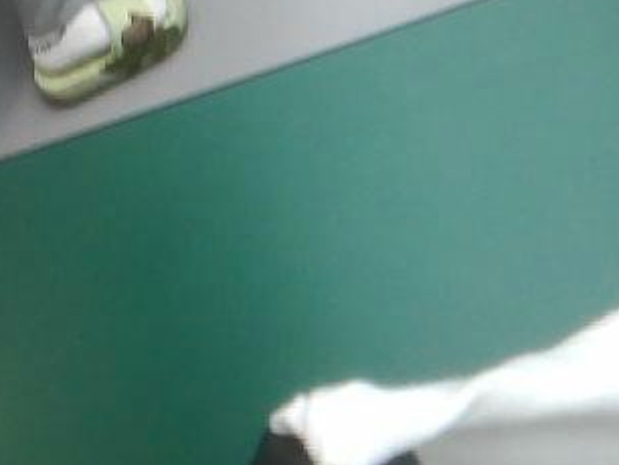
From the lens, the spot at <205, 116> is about 20.5 inches away.
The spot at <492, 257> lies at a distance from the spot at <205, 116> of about 6.7 inches.
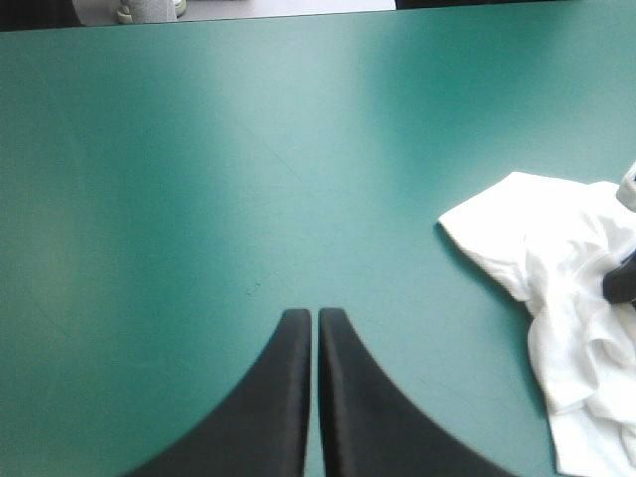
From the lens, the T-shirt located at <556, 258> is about 19.9 inches away.
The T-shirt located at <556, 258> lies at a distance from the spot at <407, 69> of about 12.6 inches.
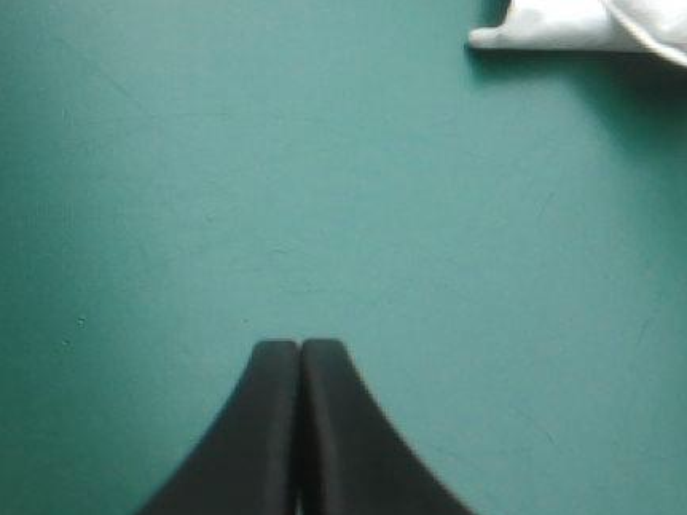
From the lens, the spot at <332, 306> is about 17.5 inches away.
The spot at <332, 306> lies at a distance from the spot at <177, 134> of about 5.5 inches.
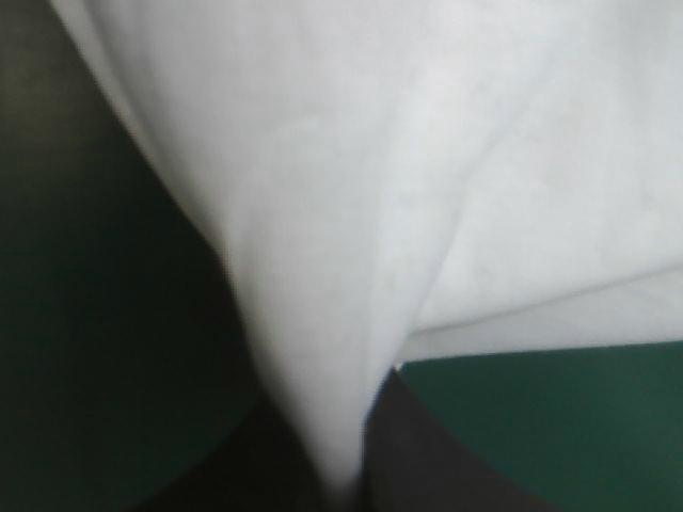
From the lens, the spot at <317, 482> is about 2.7 inches away.
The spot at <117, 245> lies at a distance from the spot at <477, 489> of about 3.0 inches.
